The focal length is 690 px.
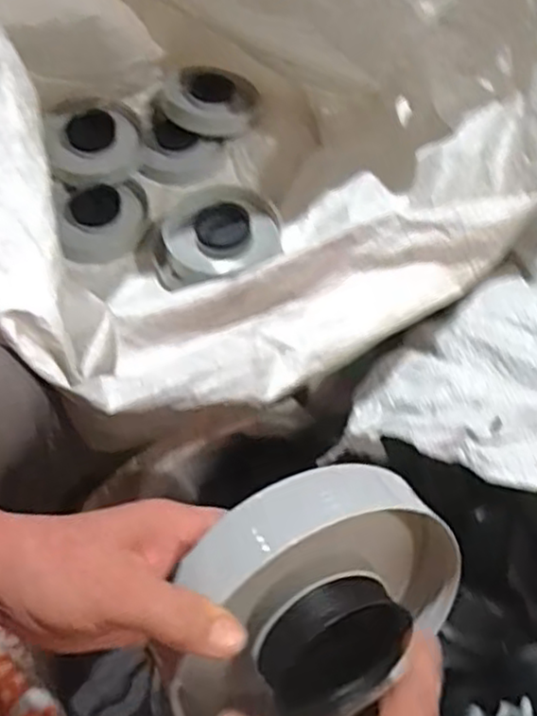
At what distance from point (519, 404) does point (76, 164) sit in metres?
0.79

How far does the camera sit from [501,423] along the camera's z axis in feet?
1.55

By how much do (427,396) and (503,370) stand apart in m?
0.06

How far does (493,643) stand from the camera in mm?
528

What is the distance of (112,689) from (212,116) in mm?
811

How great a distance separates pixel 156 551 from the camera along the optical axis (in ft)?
0.99

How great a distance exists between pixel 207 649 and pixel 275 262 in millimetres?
294

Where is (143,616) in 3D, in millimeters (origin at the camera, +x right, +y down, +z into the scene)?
(-50, 101, 278)

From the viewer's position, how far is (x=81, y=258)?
0.98m

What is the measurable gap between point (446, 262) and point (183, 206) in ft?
1.69

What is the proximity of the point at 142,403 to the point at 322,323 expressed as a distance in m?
0.15

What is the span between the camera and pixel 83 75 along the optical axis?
0.96 meters

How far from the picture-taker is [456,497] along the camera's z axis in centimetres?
56.6

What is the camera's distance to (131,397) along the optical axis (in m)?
0.45

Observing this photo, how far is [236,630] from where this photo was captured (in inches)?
11.36

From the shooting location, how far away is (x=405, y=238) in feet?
1.72

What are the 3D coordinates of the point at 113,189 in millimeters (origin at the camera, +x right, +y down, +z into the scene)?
(-234, -257, 1024)

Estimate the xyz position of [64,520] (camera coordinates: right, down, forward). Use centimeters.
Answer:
(-9.1, 7.1, 31.0)
